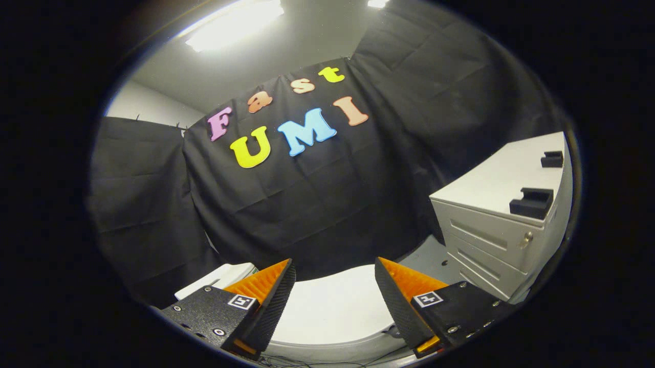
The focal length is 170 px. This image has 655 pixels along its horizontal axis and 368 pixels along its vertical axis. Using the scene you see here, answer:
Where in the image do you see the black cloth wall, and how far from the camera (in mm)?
[317,204], 1095 mm

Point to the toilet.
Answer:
(332, 352)

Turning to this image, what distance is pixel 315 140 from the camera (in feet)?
3.644

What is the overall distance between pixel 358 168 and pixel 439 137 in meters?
0.603

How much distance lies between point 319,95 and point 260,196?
38.85 inches

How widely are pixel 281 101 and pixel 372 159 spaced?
890 mm

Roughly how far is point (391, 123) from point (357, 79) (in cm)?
56.4

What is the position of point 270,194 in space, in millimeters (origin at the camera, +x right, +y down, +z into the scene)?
(-428, 33, 1072)

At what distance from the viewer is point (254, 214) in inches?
41.58

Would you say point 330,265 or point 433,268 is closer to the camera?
point 433,268

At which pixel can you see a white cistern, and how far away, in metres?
(217, 278), 0.399 metres

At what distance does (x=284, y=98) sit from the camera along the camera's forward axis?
110.4cm

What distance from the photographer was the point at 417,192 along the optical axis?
3.711ft

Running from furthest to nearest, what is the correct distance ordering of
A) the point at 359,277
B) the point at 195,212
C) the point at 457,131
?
1. the point at 195,212
2. the point at 457,131
3. the point at 359,277

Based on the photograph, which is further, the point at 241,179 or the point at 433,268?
the point at 241,179

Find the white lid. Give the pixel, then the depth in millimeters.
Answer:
[335,309], 326 millimeters

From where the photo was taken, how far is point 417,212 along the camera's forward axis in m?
1.196

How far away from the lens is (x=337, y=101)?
44.41 inches

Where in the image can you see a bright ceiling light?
(233, 23)

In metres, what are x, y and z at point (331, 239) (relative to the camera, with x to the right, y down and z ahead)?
(-0.015, 0.386, 1.099)

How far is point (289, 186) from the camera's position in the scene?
108.4 centimetres

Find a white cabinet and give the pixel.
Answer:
(504,230)

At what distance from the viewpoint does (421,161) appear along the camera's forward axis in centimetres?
106.3
